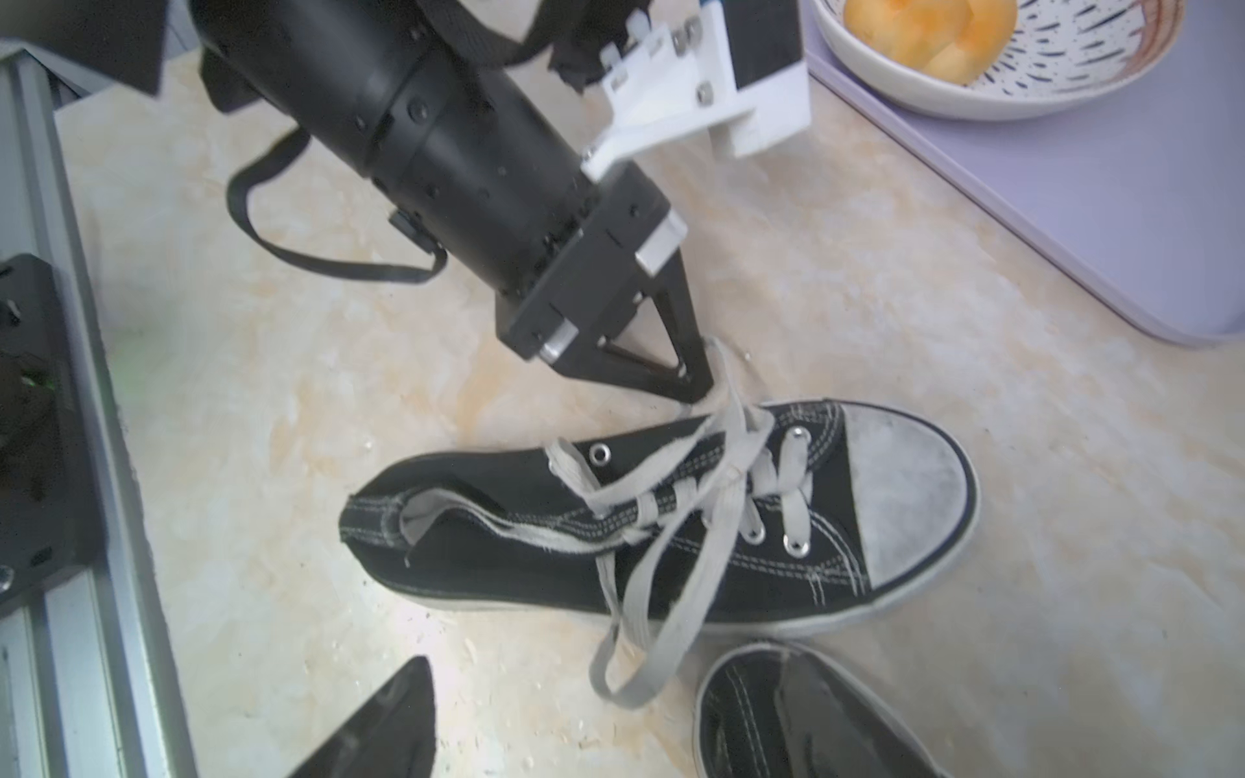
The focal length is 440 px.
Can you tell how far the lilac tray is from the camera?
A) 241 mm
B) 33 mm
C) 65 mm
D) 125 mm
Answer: A)
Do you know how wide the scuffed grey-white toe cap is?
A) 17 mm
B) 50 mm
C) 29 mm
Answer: B)
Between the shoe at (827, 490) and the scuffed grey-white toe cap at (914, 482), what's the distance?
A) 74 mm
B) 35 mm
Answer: B)
